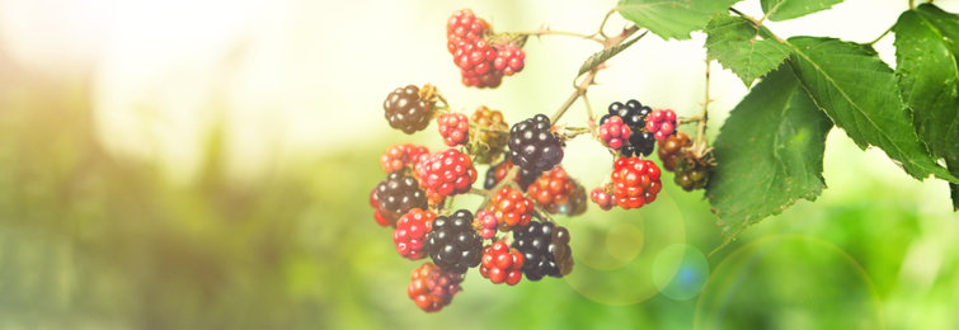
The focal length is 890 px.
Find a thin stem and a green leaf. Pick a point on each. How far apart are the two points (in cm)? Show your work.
Thin stem: at (592, 72), depth ≈ 29.0 cm
Green leaf: at (767, 154), depth ≈ 30.9 cm
Offset across the image ≈ 6.9 cm
Depth offset = 30.9 − 29.0 = 1.9 cm
Distance = √(offset across the image² + depth offset²) = √(6.9² + 1.9²) = 7.2 cm
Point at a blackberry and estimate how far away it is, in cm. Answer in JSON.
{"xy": [455, 243], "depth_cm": 29.0}
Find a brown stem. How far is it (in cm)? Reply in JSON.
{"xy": [703, 118], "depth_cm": 29.2}
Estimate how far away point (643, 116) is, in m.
0.288
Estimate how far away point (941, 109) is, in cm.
26.6
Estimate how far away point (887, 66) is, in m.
0.265
